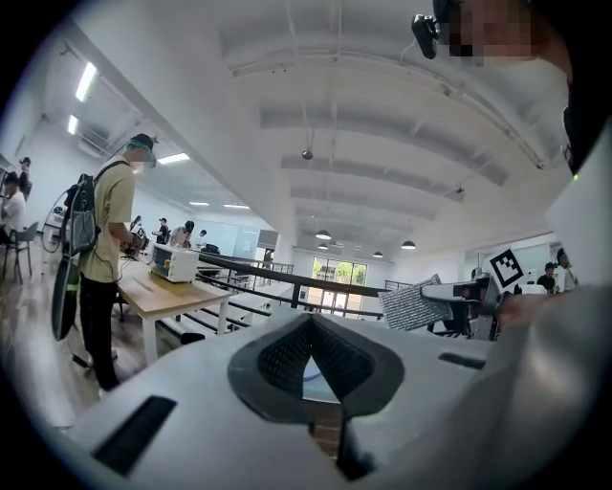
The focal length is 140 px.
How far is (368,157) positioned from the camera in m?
3.051

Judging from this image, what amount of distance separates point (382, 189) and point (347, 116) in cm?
257.0

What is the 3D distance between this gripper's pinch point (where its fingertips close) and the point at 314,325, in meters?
0.015

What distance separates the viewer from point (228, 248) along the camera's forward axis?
5147mm

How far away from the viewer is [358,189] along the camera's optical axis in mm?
4280

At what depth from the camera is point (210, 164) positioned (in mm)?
1563

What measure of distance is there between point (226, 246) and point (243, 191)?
347.2 cm

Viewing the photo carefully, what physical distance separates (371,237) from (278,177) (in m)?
5.056

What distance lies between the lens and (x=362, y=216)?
5667 millimetres

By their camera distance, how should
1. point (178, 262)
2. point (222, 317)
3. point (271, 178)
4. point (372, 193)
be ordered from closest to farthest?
point (178, 262), point (222, 317), point (271, 178), point (372, 193)

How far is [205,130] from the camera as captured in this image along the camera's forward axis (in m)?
1.268

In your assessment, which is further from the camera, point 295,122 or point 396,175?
point 396,175

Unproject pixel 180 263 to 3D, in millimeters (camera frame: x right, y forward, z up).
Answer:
(-1052, 959, -162)

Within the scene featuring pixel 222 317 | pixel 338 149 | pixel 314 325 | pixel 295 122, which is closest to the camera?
pixel 314 325

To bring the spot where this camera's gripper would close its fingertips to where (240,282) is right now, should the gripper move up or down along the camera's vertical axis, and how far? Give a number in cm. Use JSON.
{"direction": "down", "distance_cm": 98.3}

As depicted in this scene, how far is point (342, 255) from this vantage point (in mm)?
6719

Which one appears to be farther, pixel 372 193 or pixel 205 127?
pixel 372 193

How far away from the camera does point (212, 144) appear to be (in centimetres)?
147.6

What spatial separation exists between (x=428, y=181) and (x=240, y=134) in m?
4.723

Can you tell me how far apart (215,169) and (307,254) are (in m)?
5.419

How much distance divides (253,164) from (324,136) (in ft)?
5.183

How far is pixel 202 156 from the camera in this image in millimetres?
1400

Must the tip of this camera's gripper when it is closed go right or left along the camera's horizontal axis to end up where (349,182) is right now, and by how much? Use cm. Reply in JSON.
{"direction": "right", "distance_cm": 124.9}

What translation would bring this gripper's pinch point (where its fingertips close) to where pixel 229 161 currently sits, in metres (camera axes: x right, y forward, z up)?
(-1.212, 1.763, 1.324)

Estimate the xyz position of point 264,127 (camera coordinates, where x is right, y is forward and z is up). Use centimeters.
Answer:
(-85.3, 233.0, 229.8)

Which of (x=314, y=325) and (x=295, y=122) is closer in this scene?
(x=314, y=325)

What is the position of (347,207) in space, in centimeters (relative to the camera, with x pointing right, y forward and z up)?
(150.1, 523.2, 139.1)
